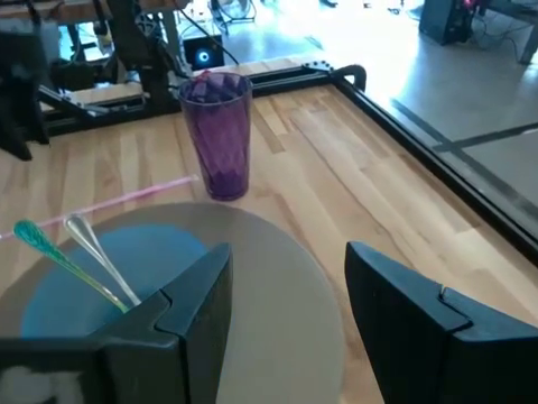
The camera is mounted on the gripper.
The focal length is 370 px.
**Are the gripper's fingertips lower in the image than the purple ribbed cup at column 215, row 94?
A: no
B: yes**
B

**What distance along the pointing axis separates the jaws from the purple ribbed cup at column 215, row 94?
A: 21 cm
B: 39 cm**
B

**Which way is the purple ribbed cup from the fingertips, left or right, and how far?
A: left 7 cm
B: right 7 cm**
A

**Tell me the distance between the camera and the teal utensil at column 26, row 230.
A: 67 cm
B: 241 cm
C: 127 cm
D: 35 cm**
D

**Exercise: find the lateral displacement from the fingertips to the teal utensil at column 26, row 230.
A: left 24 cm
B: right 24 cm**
A

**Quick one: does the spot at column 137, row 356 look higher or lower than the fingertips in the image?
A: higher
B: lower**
B

